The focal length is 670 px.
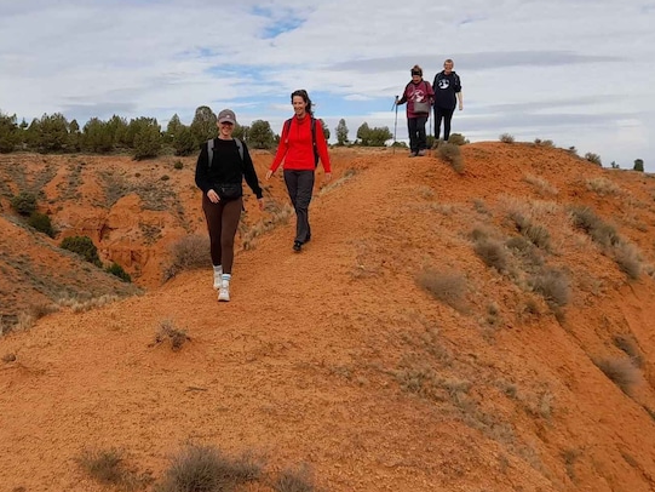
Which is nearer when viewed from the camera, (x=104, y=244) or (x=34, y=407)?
(x=34, y=407)

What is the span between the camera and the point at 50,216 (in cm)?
4153

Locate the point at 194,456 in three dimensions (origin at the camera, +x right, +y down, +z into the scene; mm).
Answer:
(-871, 1372, 4291)

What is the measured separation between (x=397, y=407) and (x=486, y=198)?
25.9ft

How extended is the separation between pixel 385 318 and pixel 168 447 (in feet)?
11.1

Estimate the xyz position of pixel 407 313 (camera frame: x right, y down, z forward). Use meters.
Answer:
(0.89, 0.77, 7.84)

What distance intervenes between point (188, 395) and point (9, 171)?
46.0 m

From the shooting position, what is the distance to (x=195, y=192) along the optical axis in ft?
155

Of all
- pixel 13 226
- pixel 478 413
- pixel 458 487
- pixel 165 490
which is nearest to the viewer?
pixel 165 490

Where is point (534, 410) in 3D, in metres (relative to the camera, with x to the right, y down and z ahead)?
(2.10, 1.69, 7.22)

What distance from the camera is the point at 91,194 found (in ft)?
146

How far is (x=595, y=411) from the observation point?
816 centimetres

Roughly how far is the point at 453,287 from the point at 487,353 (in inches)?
42.6

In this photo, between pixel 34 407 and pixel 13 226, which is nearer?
pixel 34 407

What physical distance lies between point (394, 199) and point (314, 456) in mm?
6991

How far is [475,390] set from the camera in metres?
6.92

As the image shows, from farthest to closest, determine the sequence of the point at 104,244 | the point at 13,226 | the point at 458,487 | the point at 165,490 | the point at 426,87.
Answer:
1. the point at 104,244
2. the point at 13,226
3. the point at 426,87
4. the point at 458,487
5. the point at 165,490

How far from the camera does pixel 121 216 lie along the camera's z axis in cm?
4260

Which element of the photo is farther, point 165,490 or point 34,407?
point 34,407

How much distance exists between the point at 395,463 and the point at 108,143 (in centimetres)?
5386

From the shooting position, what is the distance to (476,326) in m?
8.27

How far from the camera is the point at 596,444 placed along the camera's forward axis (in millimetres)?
7546

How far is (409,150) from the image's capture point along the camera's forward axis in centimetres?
1460
